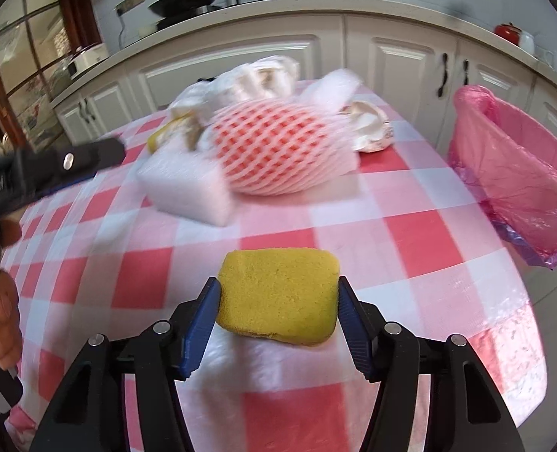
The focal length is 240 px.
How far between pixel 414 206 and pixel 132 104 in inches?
38.49

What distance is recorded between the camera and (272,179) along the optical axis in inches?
6.84

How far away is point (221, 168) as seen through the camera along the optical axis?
0.544ft

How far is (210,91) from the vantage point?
18.6 centimetres

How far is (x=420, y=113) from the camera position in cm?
51.1

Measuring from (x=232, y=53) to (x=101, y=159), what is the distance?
1.978 ft

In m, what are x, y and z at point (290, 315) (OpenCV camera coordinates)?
(0.006, 0.042, 0.106)

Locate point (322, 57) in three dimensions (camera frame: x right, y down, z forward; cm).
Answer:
(11.3, -42.7, 47.4)

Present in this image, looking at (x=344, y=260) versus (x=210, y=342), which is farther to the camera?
(x=344, y=260)

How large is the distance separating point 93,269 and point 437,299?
0.975ft

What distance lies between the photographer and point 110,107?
2.345ft

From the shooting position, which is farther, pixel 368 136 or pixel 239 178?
pixel 368 136

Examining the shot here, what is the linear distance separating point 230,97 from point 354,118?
0.118 meters

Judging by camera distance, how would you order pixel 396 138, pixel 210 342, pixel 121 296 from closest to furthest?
pixel 210 342
pixel 121 296
pixel 396 138

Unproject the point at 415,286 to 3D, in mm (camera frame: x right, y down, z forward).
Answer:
(93, 41, 137)

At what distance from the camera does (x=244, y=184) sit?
0.598 ft

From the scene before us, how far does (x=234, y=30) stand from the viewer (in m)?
0.447

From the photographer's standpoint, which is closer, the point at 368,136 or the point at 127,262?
the point at 127,262

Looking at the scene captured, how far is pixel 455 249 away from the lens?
0.148m

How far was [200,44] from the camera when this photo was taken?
490 millimetres

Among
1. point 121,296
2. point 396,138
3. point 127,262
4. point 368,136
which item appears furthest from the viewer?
point 396,138

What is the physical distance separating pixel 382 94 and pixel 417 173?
444 millimetres

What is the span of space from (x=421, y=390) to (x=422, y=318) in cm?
4.8
